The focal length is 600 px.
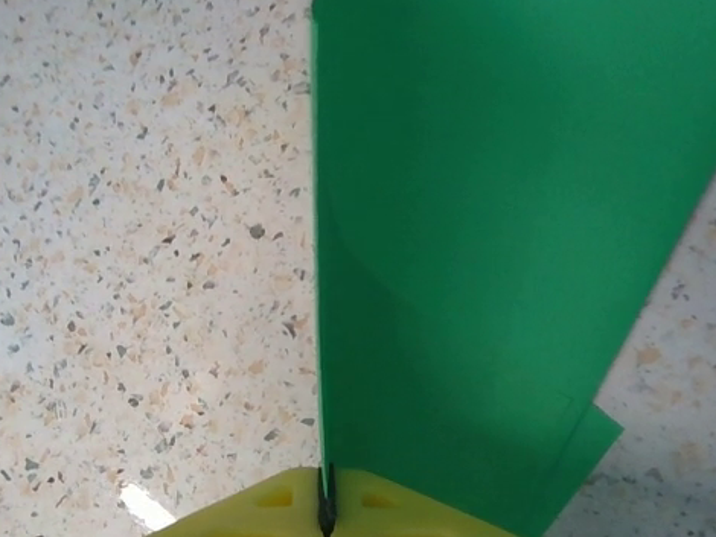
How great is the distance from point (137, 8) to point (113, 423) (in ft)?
0.379

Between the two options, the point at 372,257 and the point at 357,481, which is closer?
the point at 357,481

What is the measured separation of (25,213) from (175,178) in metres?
0.047

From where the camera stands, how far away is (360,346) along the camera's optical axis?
11.9 centimetres

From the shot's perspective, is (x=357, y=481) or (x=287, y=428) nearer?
(x=357, y=481)

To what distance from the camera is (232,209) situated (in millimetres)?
138

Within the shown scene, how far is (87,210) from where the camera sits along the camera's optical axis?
15.0 cm

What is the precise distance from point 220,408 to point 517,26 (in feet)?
0.335

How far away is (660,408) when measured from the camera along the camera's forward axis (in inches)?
4.04

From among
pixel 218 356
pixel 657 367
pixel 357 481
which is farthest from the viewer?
pixel 218 356

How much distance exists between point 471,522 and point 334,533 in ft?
0.055

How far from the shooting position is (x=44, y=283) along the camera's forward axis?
0.146 meters

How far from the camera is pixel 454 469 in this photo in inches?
4.22

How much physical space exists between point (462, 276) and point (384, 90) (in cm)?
4.7

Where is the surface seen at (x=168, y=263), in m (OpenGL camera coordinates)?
(-0.045, 0.001, -0.138)

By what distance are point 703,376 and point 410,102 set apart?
0.253 feet

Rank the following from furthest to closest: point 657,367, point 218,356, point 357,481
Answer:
point 218,356, point 657,367, point 357,481

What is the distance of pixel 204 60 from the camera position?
15.4 cm

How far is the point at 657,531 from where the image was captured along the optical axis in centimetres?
9.7

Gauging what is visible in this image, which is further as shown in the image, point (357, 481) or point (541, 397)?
point (541, 397)

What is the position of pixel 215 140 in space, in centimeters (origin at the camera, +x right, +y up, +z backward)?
(-3.5, 3.1, -14.5)

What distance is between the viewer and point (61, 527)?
0.409ft

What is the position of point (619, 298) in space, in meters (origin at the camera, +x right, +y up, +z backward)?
(0.046, -0.005, -0.109)
